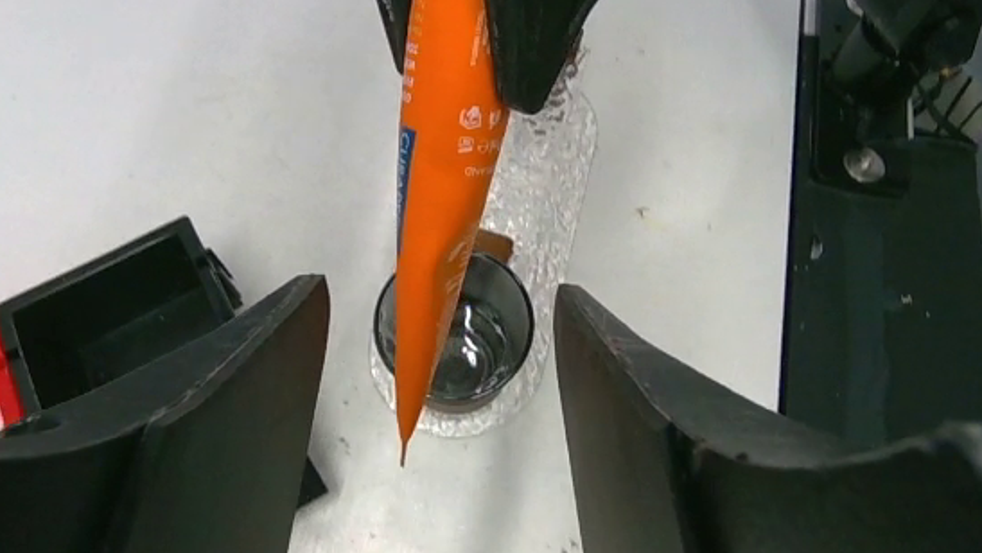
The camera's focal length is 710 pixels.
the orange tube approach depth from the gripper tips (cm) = 4.2
